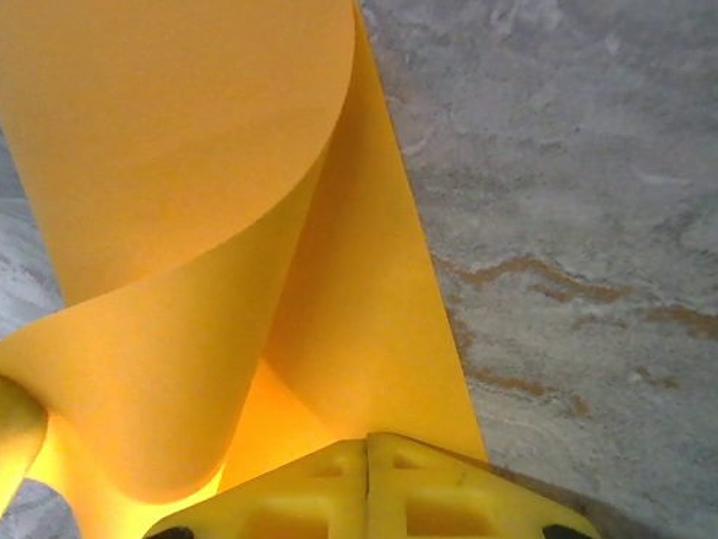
[request] How distant is the spot at pixel (28, 126) from the spot at pixel (225, 526) in mm?
[reply] 104 mm
[request] Could you figure out which of the spot at pixel (28, 126) and the spot at pixel (342, 141) is farther away?
[reply] the spot at pixel (28, 126)
[request] Can you tell if the spot at pixel (225, 526) is more than 50 mm away from the camera?
[reply] yes
[request] How far away does the spot at pixel (710, 196) sit from the point where this was shot in mm?
[reply] 53 mm
